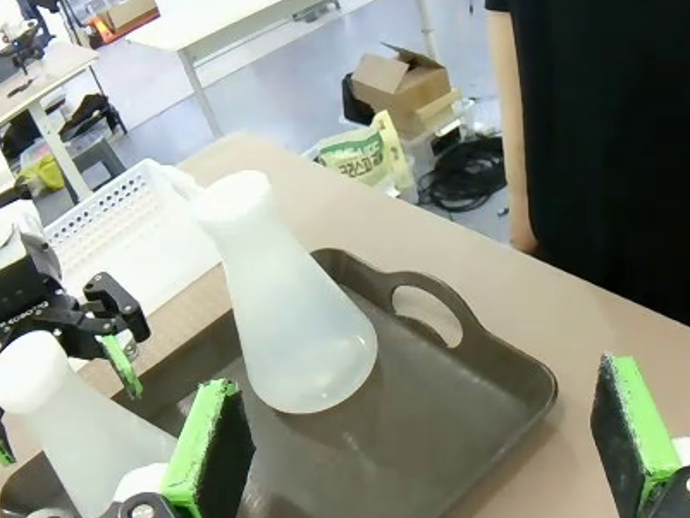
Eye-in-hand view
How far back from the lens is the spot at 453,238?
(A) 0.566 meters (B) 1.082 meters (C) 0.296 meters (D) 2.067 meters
(A) 0.566 meters
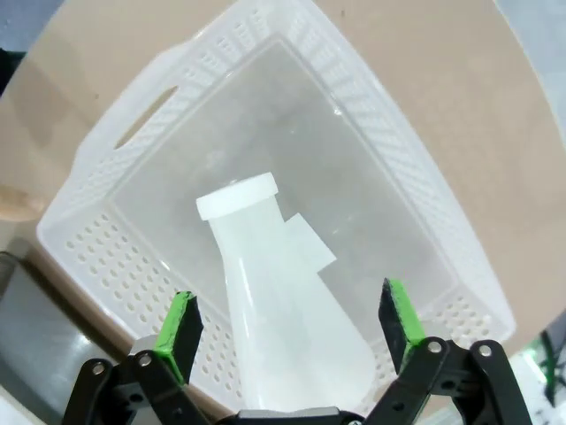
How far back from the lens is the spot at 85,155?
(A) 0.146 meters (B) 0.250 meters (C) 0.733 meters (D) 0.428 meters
(A) 0.146 meters
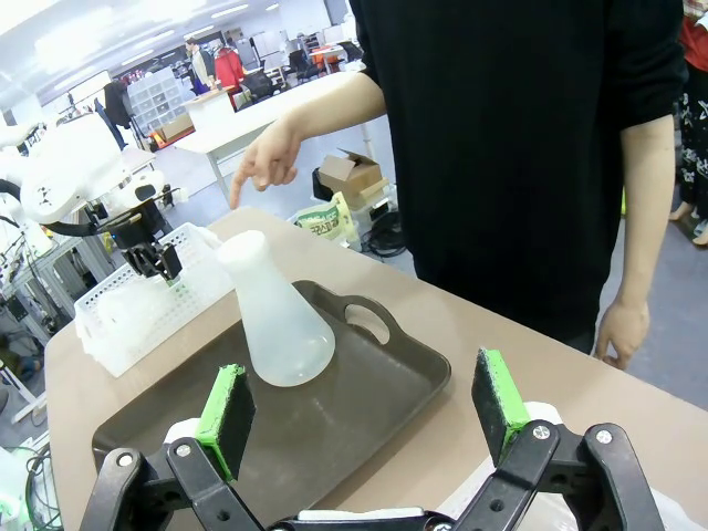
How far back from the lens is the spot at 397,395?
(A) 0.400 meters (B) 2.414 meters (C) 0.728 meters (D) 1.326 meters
(A) 0.400 meters
